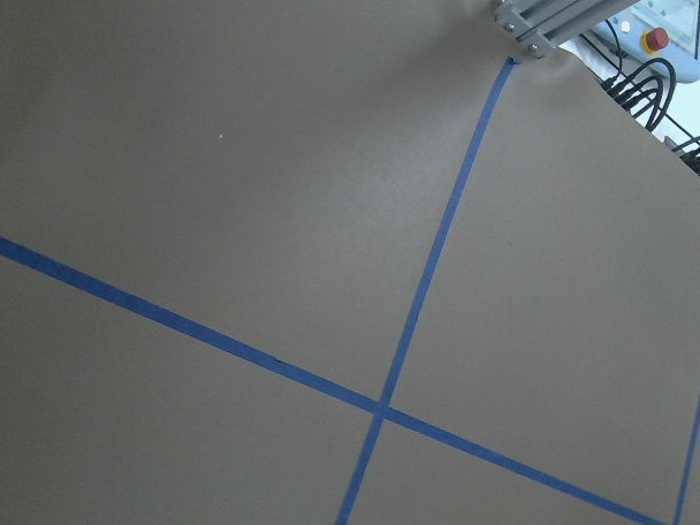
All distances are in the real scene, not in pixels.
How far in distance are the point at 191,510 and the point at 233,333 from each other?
0.121m

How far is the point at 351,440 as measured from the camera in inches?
16.30

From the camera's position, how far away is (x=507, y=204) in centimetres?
50.0

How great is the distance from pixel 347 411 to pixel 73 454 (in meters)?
0.189

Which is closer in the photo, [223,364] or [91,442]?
[91,442]

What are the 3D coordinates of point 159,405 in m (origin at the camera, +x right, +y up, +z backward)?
(-0.127, -0.095, -0.356)

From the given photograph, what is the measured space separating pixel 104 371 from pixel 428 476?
26.6cm

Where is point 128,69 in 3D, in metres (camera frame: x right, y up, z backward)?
(-0.149, 0.130, -0.364)

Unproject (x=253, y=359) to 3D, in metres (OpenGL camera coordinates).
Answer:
(-0.069, -0.070, -0.385)

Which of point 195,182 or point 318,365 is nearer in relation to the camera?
point 195,182

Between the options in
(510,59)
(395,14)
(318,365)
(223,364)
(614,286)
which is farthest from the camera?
(614,286)

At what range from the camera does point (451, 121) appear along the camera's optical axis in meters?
0.478

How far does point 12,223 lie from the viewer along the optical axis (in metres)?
0.328

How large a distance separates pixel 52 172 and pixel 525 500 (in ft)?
1.527

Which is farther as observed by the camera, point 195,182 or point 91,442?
point 195,182

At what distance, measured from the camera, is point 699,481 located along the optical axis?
1.948ft

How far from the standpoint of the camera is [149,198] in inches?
14.30

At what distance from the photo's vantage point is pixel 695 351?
607 millimetres

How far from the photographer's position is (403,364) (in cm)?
43.9

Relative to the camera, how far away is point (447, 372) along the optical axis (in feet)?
1.500

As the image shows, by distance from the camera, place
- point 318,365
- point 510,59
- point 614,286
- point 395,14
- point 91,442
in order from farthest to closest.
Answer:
1. point 614,286
2. point 510,59
3. point 395,14
4. point 318,365
5. point 91,442

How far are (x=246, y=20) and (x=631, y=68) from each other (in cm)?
55.9

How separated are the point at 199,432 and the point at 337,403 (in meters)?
0.104
